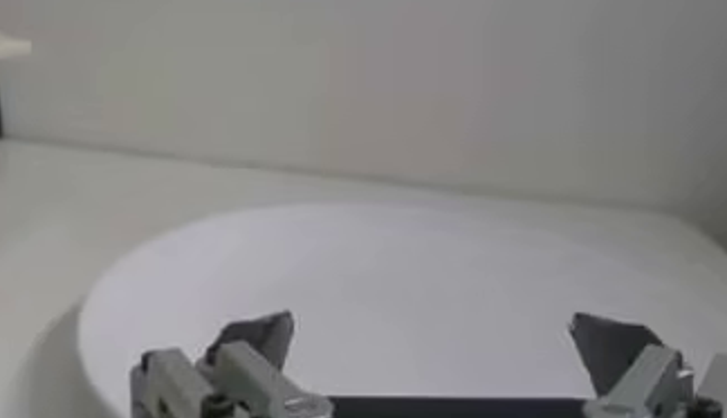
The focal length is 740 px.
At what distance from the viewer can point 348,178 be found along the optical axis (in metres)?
0.671

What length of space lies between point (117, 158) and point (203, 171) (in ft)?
0.260

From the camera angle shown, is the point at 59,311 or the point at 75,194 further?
the point at 75,194

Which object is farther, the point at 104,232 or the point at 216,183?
the point at 216,183

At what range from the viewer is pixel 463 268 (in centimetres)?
46.6

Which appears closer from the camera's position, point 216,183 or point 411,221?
point 411,221

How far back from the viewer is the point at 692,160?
654 mm

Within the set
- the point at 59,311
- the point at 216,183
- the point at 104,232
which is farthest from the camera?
the point at 216,183

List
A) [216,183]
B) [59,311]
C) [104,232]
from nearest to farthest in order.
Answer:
[59,311]
[104,232]
[216,183]

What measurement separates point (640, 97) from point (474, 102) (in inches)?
5.84

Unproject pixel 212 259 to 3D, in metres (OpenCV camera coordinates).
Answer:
(-0.082, 0.027, 0.411)

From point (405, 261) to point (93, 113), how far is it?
358 mm

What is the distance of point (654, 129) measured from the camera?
646 mm

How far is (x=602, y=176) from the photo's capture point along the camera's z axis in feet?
2.172

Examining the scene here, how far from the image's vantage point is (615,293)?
457mm

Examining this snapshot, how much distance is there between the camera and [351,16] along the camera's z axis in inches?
24.73

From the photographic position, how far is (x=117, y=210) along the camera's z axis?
534mm

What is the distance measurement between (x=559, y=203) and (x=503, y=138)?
81 mm

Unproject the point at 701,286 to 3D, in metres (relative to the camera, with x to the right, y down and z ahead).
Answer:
(0.238, 0.054, 0.509)

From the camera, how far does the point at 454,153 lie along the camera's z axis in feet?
2.171

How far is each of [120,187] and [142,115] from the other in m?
0.106

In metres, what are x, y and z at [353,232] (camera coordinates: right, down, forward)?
(-0.006, 0.014, 0.477)

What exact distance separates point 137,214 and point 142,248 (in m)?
0.143
